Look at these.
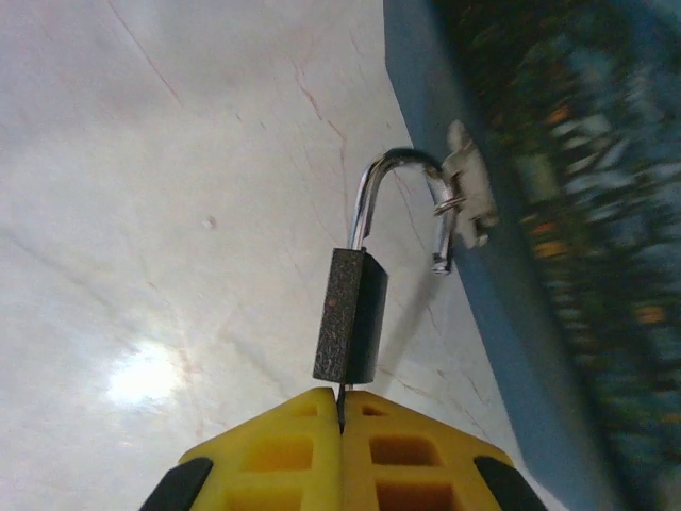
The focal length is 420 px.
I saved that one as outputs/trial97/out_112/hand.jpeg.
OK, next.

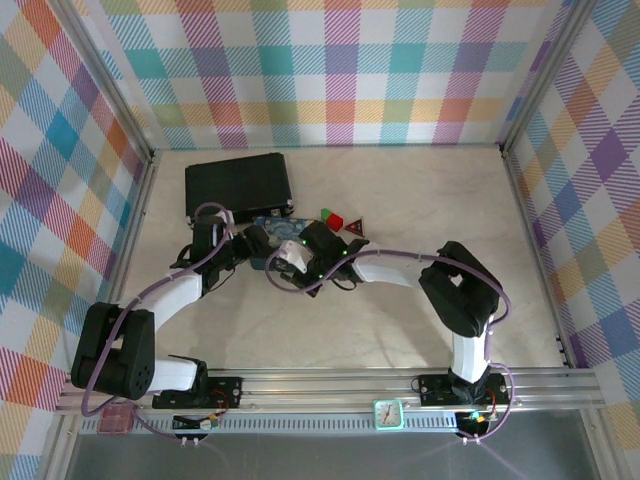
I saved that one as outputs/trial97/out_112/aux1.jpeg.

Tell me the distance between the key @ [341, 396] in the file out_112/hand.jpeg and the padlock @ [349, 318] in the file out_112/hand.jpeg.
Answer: 1.6 centimeters.
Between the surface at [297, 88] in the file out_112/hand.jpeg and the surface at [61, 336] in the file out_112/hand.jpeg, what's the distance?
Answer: 13.4 centimeters.
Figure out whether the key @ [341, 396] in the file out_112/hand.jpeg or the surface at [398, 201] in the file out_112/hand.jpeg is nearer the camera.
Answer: The key @ [341, 396] in the file out_112/hand.jpeg.
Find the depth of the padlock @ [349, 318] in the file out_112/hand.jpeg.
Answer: 8.7 centimeters.
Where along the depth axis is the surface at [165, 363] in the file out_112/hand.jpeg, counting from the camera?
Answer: 15.2 centimeters.
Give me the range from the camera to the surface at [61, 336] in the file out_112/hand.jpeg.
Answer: 16.0 centimeters.
